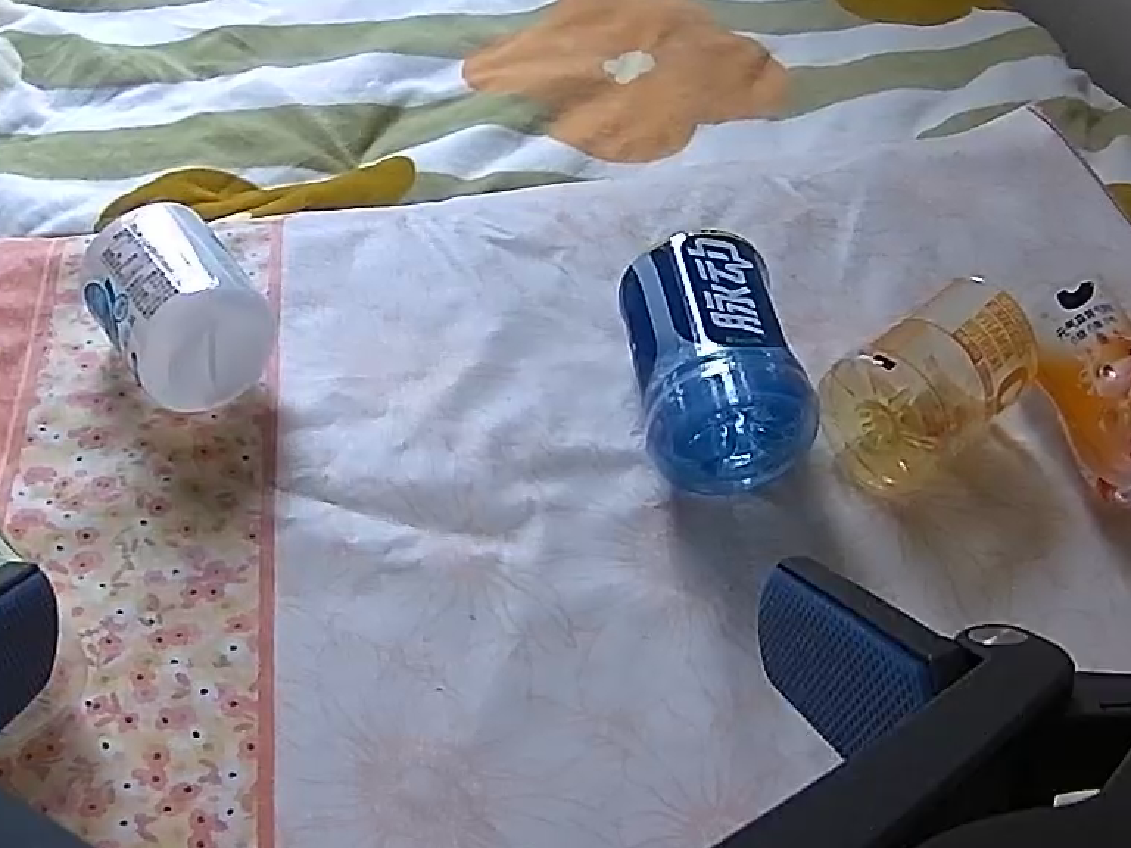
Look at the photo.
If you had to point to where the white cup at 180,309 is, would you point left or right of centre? left
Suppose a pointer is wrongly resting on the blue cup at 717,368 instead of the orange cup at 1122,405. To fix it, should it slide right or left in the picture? right
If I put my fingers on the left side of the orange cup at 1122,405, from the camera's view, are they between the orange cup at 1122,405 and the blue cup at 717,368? yes
